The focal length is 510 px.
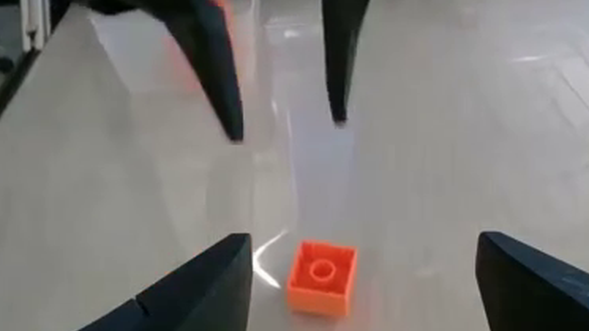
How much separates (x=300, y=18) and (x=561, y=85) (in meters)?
0.259

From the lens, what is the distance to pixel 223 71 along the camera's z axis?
0.744 ft

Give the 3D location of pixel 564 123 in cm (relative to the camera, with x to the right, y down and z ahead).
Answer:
(20.4, -3.2, 37.5)

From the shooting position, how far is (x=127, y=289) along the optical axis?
0.971 ft

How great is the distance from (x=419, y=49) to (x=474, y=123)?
0.116 meters

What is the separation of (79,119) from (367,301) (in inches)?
11.03

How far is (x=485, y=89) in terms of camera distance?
0.416m

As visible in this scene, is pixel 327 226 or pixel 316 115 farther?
pixel 316 115

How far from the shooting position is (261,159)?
1.216 ft

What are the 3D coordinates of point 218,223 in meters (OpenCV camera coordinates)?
(-0.047, 0.036, 0.328)

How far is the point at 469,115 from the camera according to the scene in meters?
0.391

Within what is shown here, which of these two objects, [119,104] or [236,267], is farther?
[119,104]

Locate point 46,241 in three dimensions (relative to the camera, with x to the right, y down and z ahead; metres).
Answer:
(-0.153, 0.047, 0.328)

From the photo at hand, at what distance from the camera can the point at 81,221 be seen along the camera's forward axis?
33.8 centimetres

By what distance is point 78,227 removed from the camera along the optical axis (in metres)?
0.335

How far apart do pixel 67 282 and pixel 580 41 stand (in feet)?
1.521

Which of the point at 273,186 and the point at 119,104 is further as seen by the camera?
the point at 119,104

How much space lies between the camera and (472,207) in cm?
32.1

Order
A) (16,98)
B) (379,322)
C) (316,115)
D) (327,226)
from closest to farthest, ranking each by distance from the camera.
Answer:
1. (379,322)
2. (327,226)
3. (316,115)
4. (16,98)

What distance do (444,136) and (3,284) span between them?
300 millimetres

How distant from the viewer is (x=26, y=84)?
47.0 centimetres

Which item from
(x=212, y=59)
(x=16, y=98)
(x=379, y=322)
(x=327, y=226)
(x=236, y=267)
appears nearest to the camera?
(x=236, y=267)

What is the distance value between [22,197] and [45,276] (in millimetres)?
77
